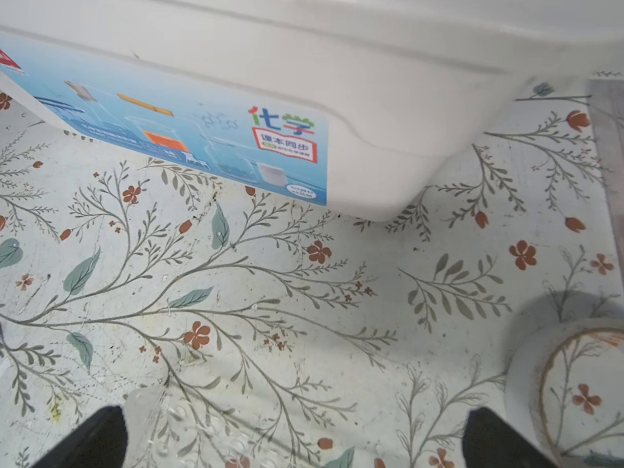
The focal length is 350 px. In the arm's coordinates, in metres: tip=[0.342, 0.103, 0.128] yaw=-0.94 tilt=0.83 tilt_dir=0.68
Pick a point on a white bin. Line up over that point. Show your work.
White bin: at (301, 4)
Where the gripper would land: (302, 396)
Gap right in the picture: about 0.006 m
Gap up in the picture: about 0.081 m
Picture right, in the arm's axes = (cos(yaw), sin(yaw)) = (cos(-0.94), sin(-0.94)) = (0.590, -0.808)
Picture up, in the arm's axes = (-sin(yaw), cos(yaw)) = (0.808, 0.590)
Move = gap right * picture right + gap up * picture up = 0.006 * (0.590, -0.808) + 0.081 * (0.808, 0.590) = (0.069, 0.043) m
Goal = tip + move = (0.342, 0.103) + (0.069, 0.043) = (0.411, 0.146) m
Length of the move = sqrt(0.069^2 + 0.043^2) = 0.081 m
Already lined up (within 0.02 m)? 0.081 >= 0.02, so no
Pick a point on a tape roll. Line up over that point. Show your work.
Tape roll: at (619, 426)
Where the gripper would land: (302, 396)
Gap right in the picture: about 0.171 m
Gap up in the picture: about -0.013 m
Picture right, in the arm's axes = (cos(yaw), sin(yaw)) = (cos(-0.94), sin(-0.94)) = (0.590, -0.808)
Picture up, in the arm's axes = (-sin(yaw), cos(yaw)) = (0.808, 0.590)
Move = gap right * picture right + gap up * picture up = 0.171 * (0.590, -0.808) + (-0.013) * (0.808, 0.590) = (0.090, -0.146) m
Goal = tip + move = (0.342, 0.103) + (0.090, -0.146) = (0.432, -0.043) m
Length of the move = sqrt(0.090^2 + (-0.146)^2) = 0.172 m
Already lined up (within 0.02 m)? 0.172 >= 0.02, so no
